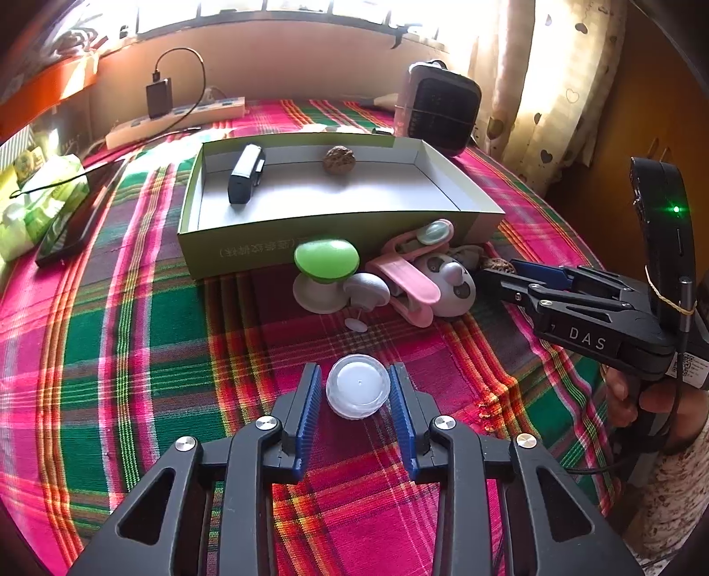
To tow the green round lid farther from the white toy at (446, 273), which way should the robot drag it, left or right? left
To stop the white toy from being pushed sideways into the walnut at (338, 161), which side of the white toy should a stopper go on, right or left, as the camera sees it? left
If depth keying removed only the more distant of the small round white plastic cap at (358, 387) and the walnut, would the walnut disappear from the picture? yes
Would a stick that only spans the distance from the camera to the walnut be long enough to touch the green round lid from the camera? yes
